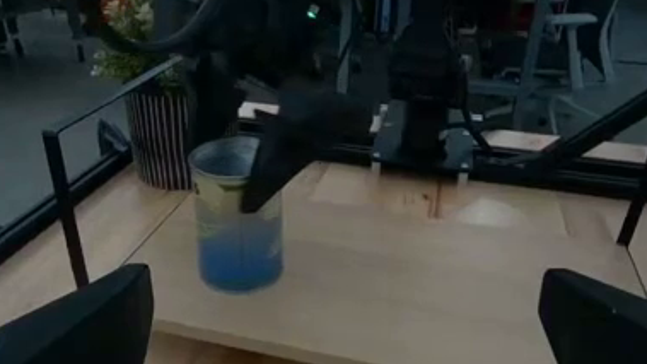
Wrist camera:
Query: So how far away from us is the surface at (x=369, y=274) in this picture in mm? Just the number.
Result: 439
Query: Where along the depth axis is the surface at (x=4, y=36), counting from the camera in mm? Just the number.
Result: 4340
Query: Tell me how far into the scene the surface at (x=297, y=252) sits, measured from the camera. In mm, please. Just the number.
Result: 462
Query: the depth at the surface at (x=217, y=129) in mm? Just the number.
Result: 430
